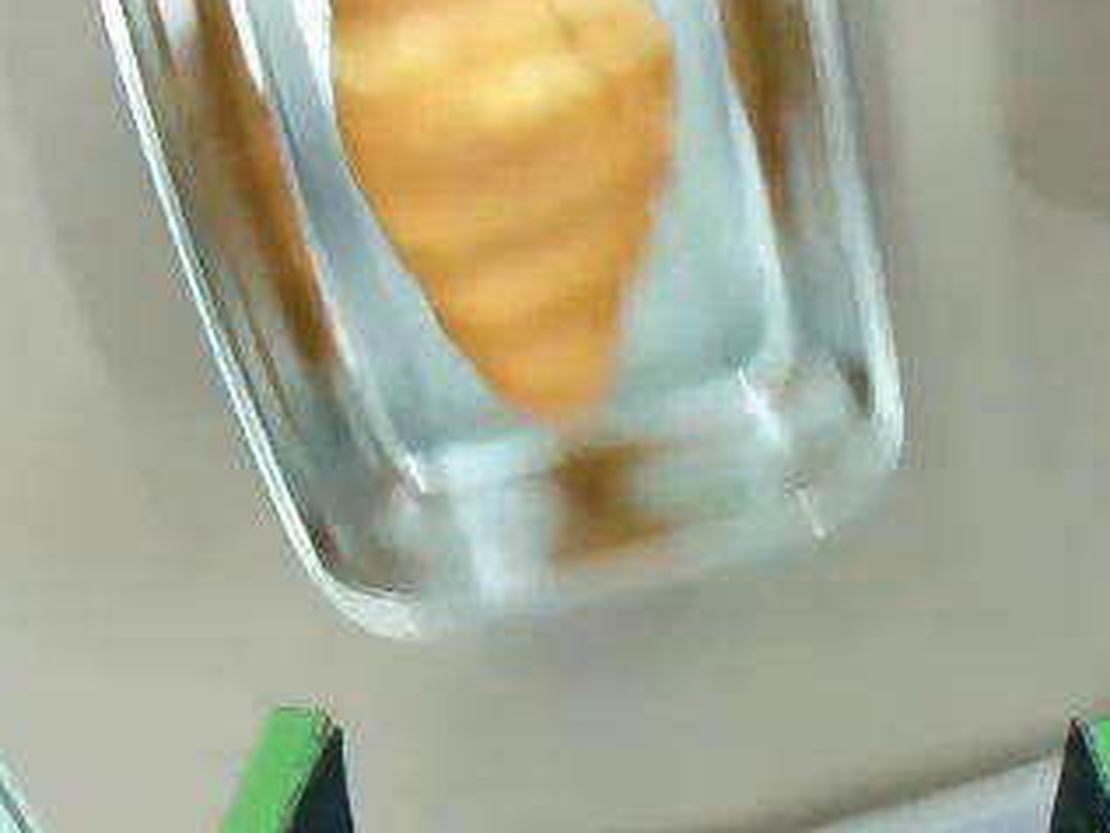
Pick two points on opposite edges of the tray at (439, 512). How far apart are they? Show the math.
Physical size ≈ 12.9 cm
Edges: (168, 213), (843, 56)
Apparent size = √((843 - 168)² + (213 - 56)²) = 693 px
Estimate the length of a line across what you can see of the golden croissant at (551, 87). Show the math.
Physical size ≈ 6.6 cm
Edges: (334, 87), (670, 87)
Apparent size = 670 - 334 = 336 px
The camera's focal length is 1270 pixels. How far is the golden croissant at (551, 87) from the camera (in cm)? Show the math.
Depth = focal length · physical size / apparent size = 1270 · 6.6 / 336 = 24.9 cm
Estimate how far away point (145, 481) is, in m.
0.299
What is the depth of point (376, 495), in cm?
28.3
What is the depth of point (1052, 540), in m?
0.349
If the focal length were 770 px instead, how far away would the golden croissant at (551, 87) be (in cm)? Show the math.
Depth = focal length · physical size / apparent size = 770 · 6.6 / 336 = 15.1 cm
